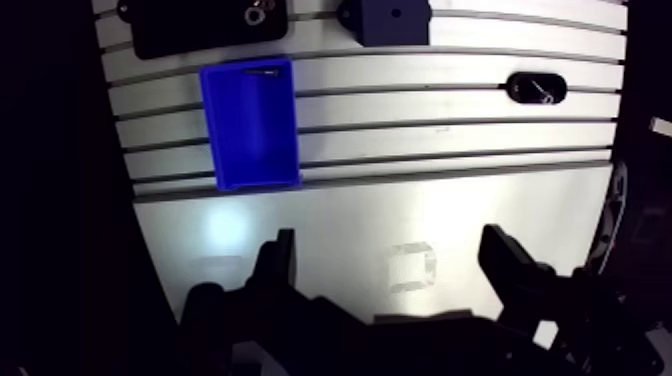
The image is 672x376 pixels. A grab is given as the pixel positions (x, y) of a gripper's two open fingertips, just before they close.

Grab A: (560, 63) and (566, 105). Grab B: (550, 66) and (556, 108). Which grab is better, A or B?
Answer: B

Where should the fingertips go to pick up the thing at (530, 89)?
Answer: [[540, 113], [543, 69]]

